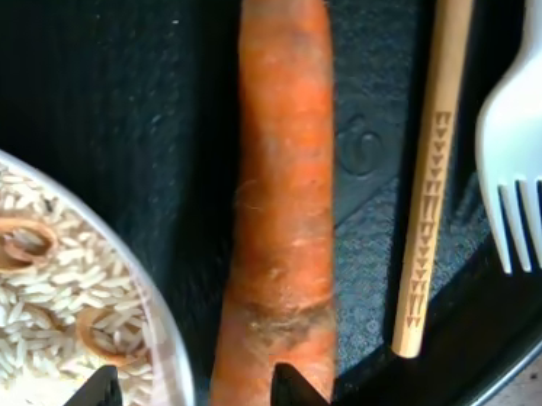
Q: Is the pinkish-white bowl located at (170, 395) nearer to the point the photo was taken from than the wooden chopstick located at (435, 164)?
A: yes
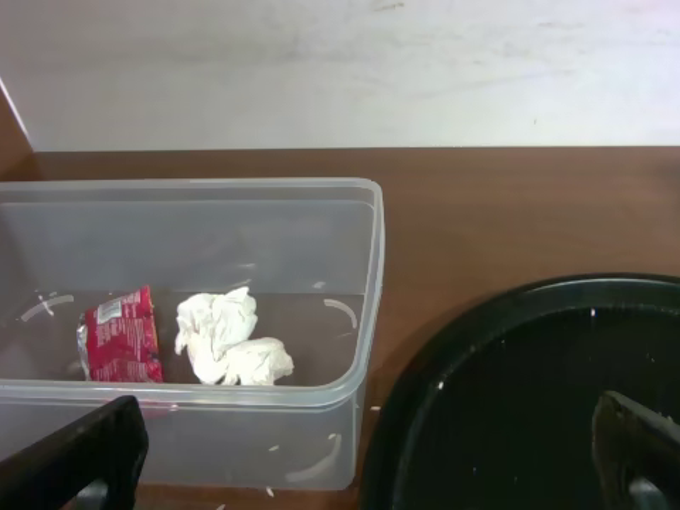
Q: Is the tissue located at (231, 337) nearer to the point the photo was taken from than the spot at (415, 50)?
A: yes
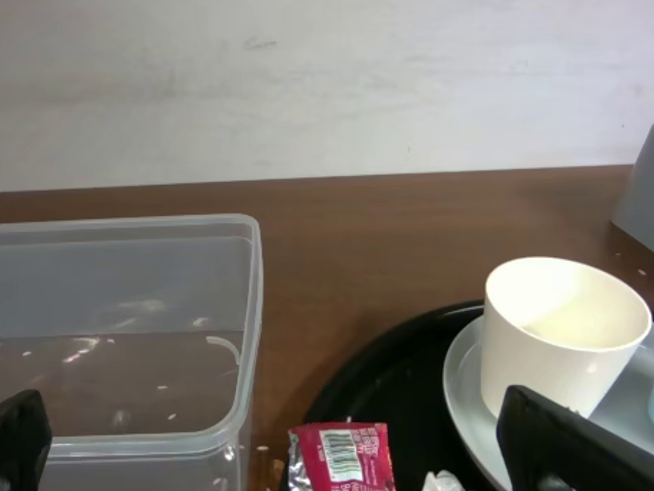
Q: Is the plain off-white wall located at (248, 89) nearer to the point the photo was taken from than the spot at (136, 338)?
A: no
